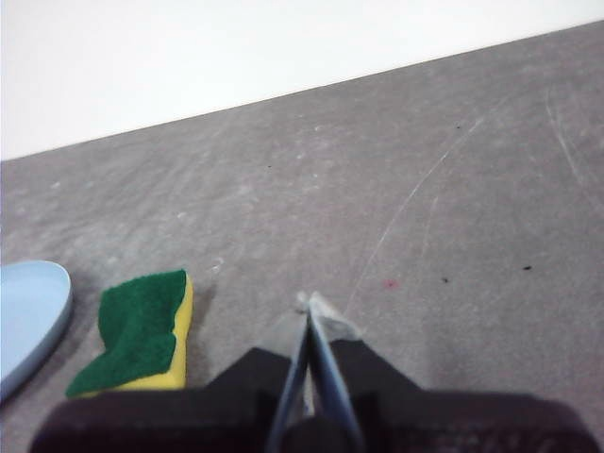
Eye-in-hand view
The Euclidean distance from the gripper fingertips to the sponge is twenty centimetres.
